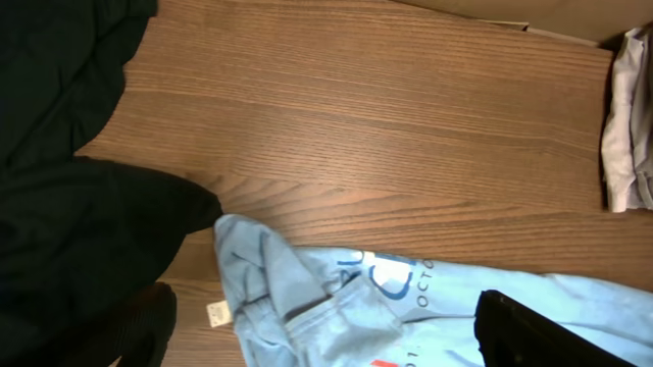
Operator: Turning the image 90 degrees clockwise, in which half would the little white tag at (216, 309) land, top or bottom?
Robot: top
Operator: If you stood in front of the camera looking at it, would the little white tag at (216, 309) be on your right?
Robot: yes
